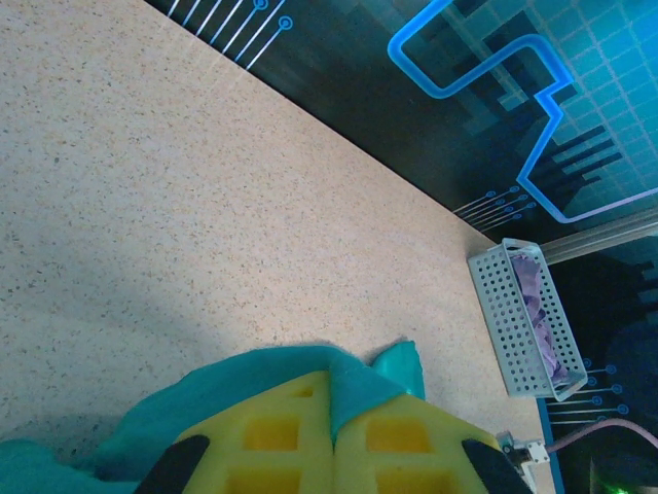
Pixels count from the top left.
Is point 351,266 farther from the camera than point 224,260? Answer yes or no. yes
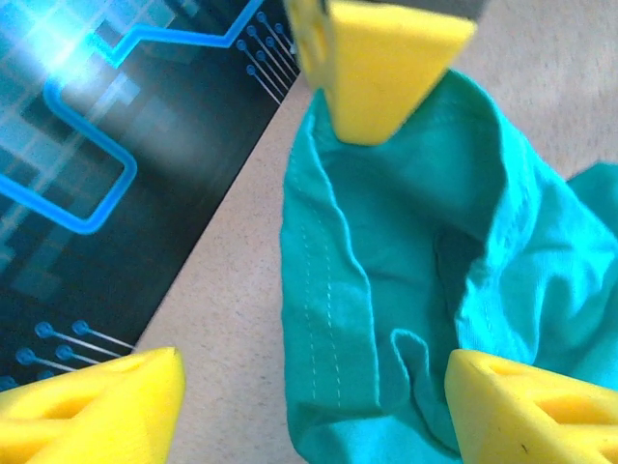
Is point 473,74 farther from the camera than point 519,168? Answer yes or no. yes
